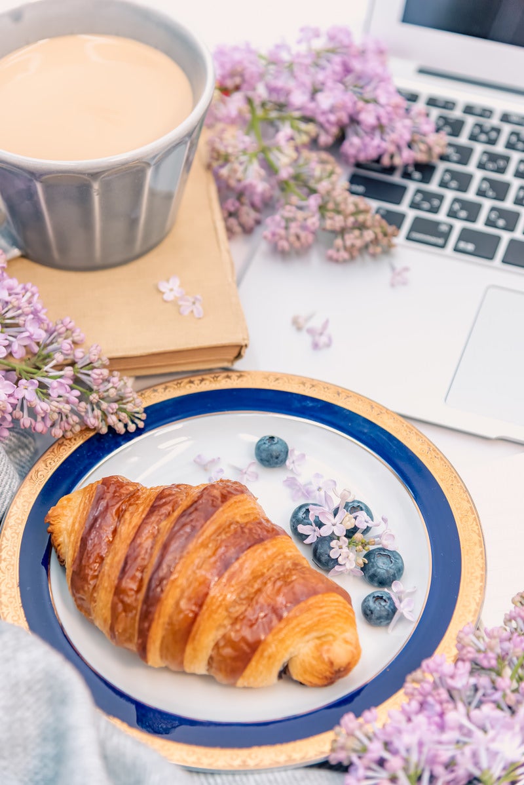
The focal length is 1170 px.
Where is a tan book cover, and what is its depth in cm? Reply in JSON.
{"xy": [142, 303], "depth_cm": 55.3}
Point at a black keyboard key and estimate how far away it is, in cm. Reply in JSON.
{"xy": [376, 189], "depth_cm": 62.0}
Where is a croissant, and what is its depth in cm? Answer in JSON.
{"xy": [201, 582], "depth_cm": 46.4}
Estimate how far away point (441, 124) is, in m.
0.639
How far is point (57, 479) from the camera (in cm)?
51.2
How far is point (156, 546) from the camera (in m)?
0.471
